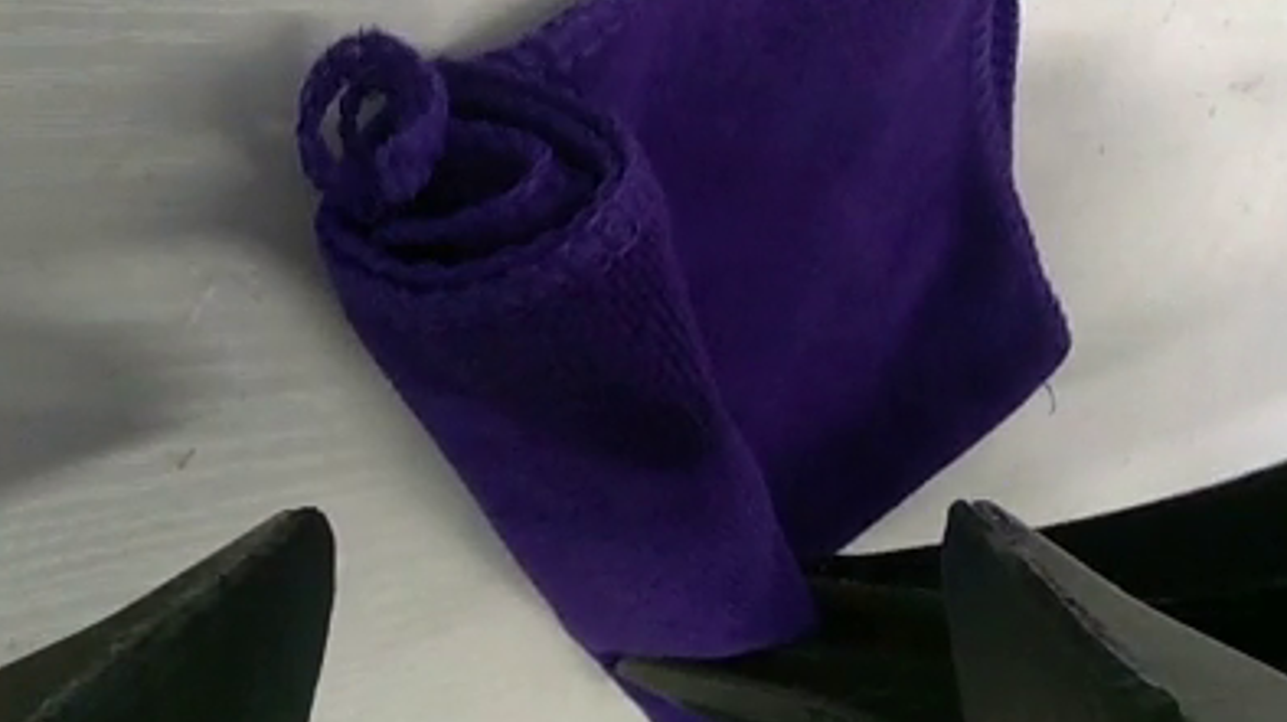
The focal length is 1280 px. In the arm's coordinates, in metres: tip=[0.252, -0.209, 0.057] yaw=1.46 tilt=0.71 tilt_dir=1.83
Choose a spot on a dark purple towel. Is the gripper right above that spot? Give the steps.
Dark purple towel: at (576, 289)
Where the gripper would land: (532, 418)
Offset right in the picture ≈ 0.005 m
Offset up in the picture ≈ 0.021 m
Picture right, in the arm's axes = (cos(yaw), sin(yaw)) = (cos(1.46), sin(1.46)) = (0.111, 0.994)
Picture up, in the arm's axes = (-sin(yaw), cos(yaw)) = (-0.994, 0.111)
Move = offset right × picture right + offset up × picture up = 0.005 × (0.111, 0.994) + 0.021 × (-0.994, 0.111) = (-0.020, 0.007) m
Goal = tip + move = (0.252, -0.209) + (-0.020, 0.007) = (0.232, -0.202) m
Distance to move = √((-0.020)² + 0.007²) = 0.021 m
Lined up (within 0.02 m)? 0.021 ≥ 0.02, so no
